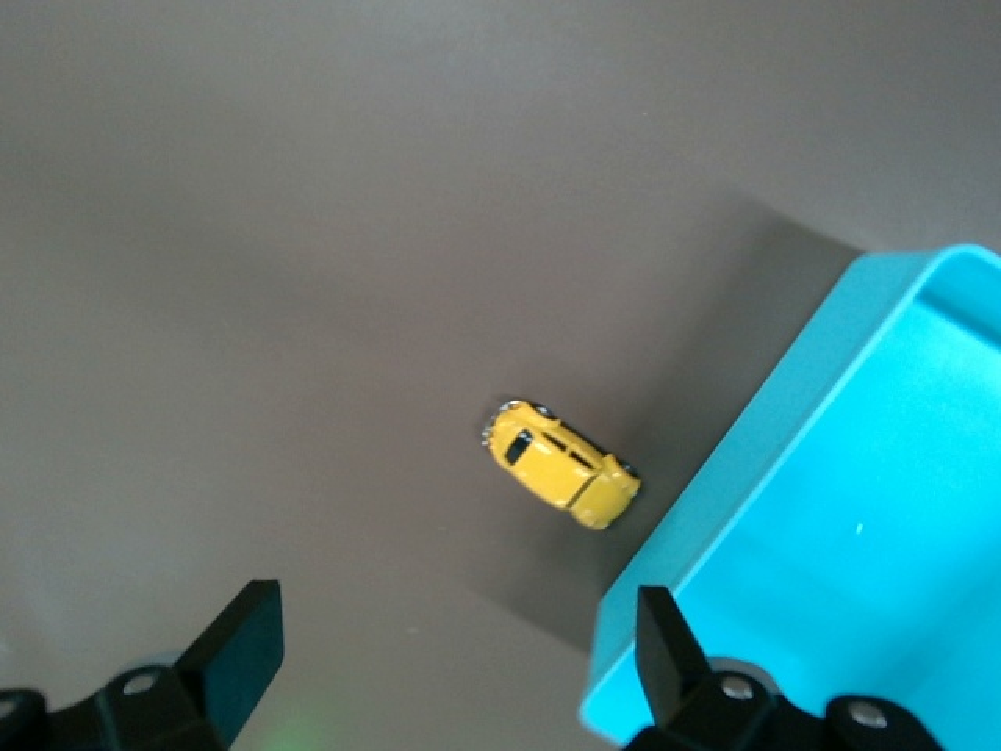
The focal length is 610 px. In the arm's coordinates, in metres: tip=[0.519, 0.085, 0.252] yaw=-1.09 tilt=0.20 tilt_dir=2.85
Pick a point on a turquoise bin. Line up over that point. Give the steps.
Turquoise bin: at (825, 554)
Spot straight below the gripper: (538, 370)
Error right in the image ≈ 0.199 m
Error up in the image ≈ -0.125 m
Image right, in the arm's axes = (cos(yaw), sin(yaw)) = (cos(-1.09), sin(-1.09)) = (0.462, -0.887)
Image up, in the arm's axes = (-sin(yaw), cos(yaw)) = (0.887, 0.462)
Move = error right × image right + error up × image up = 0.199 × (0.462, -0.887) + (-0.125) × (0.887, 0.462) = (-0.019, -0.234) m
Target = tip + move = (0.519, 0.085) + (-0.019, -0.234) = (0.500, -0.149) m
Length of the move = √((-0.019)² + (-0.234)²) = 0.235 m
Lined up before the move (within 0.02 m)? 0.235 ≥ 0.02, so no
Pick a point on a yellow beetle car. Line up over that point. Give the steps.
Yellow beetle car: at (579, 477)
Spot straight below the gripper: (538, 370)
Error right in the image ≈ 0.030 m
Error up in the image ≈ -0.062 m
Image right, in the arm's axes = (cos(yaw), sin(yaw)) = (cos(-1.09), sin(-1.09)) = (0.462, -0.887)
Image up, in the arm's axes = (-sin(yaw), cos(yaw)) = (0.887, 0.462)
Move = error right × image right + error up × image up = 0.030 × (0.462, -0.887) + (-0.062) × (0.887, 0.462) = (-0.041, -0.055) m
Target = tip + move = (0.519, 0.085) + (-0.041, -0.055) = (0.478, 0.030) m
Length of the move = √((-0.041)² + (-0.055)²) = 0.069 m
Lined up before the move (within 0.02 m)? 0.069 ≥ 0.02, so no
